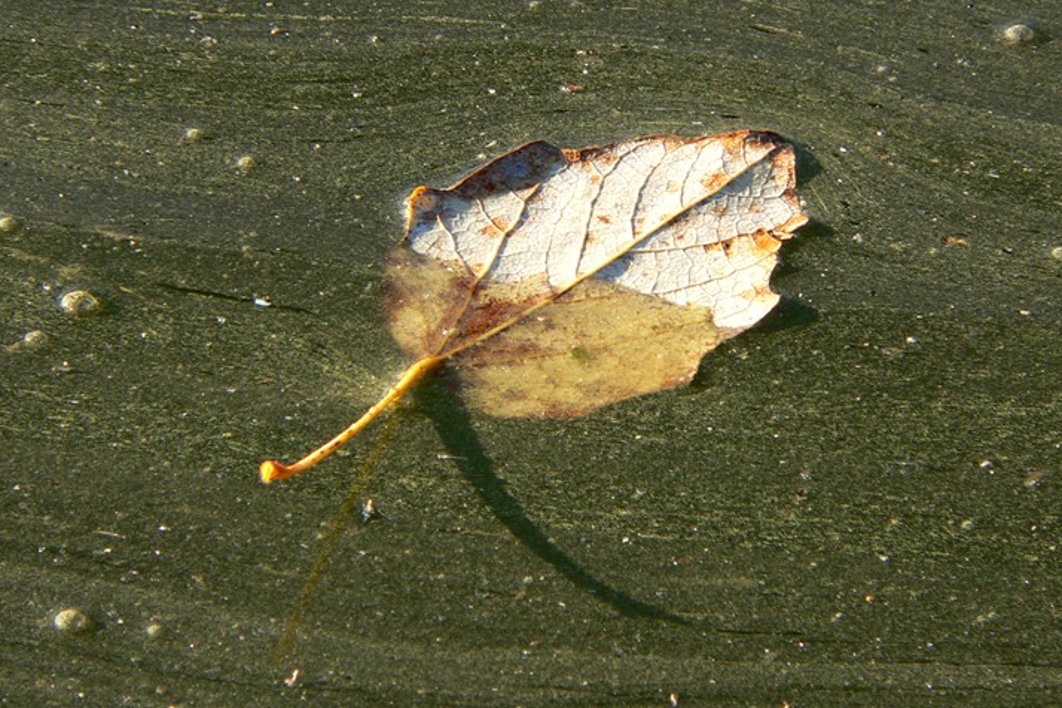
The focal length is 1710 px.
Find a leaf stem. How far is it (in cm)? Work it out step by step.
Location: (344, 436)
Edges: (265, 482), (442, 359)
Size in pixels = √((442 - 265)² + (482 - 359)²) = 216 px
Physical size ≈ 2.9 cm
Depth = focal length · physical size / size in pixels = 1710 · 2.9 / 216 = 23.0 cm
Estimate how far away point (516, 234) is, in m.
0.245
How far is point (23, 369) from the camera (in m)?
0.242
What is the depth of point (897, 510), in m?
0.234
